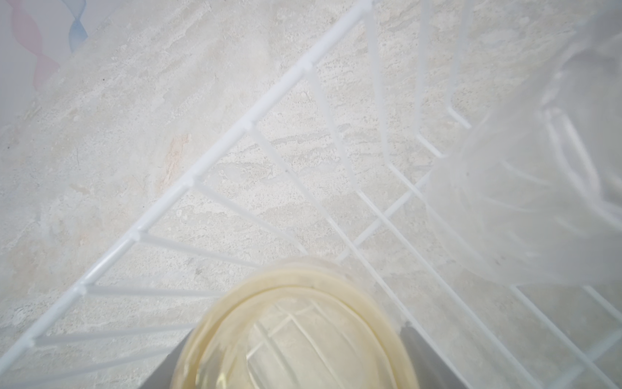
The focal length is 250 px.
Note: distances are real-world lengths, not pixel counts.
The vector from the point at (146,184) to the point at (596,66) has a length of 28 centimetres.
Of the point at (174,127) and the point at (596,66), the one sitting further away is the point at (174,127).
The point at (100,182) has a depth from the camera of 24 centimetres.
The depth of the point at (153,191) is 22 centimetres.
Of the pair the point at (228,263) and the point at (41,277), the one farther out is the point at (41,277).
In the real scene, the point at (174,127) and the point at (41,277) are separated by 19 centimetres, point to point.
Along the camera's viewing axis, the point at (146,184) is 22 centimetres out.
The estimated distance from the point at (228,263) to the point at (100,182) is 16 centimetres.
